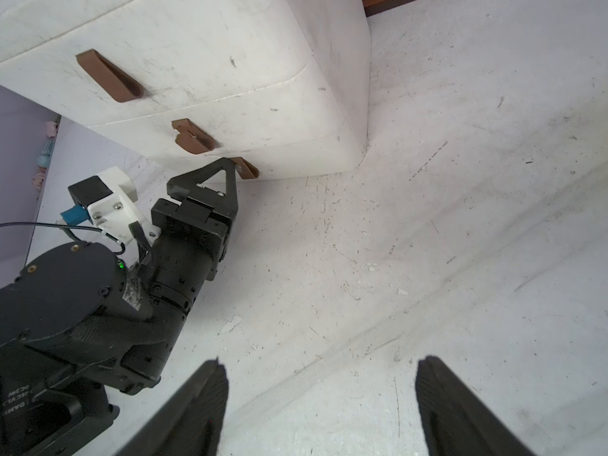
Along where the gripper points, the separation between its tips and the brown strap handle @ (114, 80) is 137 millimeters.
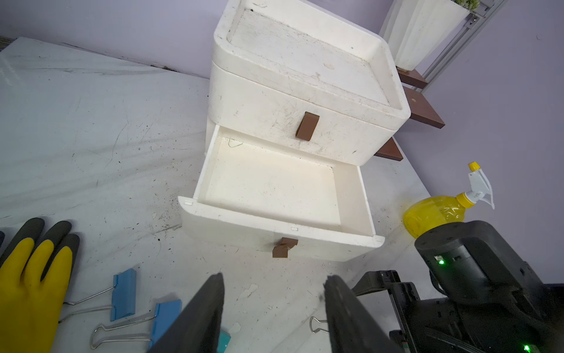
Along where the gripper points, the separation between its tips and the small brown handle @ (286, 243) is 121 millimeters.
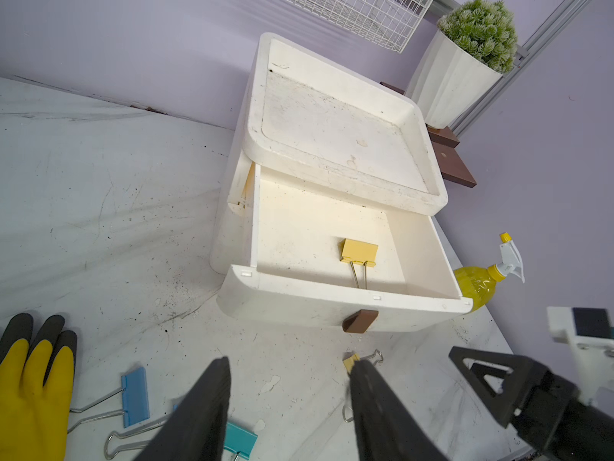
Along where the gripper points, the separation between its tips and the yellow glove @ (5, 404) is 86 millimeters.
